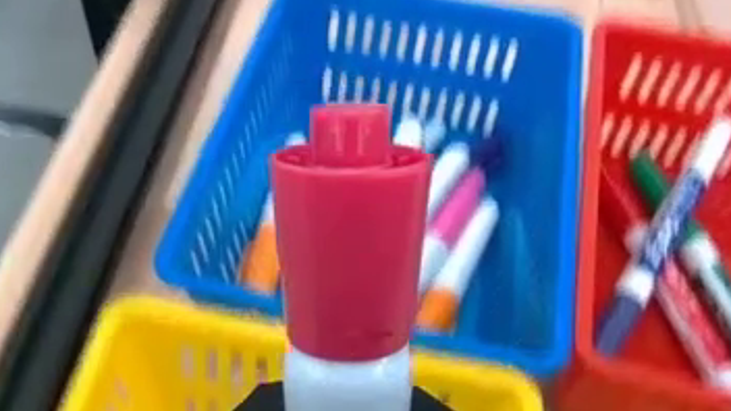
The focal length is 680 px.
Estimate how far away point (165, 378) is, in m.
0.19
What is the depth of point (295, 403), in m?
0.08
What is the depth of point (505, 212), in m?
0.26
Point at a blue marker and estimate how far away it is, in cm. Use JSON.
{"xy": [634, 287], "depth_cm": 22.8}
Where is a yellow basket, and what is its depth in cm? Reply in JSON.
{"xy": [177, 358], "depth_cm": 18.6}
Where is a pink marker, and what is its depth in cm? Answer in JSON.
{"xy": [347, 181], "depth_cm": 6.9}
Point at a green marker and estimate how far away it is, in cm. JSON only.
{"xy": [698, 252], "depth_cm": 24.4}
